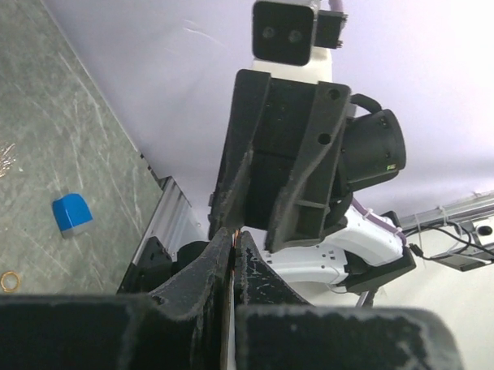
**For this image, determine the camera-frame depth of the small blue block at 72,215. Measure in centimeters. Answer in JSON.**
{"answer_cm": 44.6}

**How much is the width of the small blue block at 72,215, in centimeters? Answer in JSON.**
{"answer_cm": 4.2}

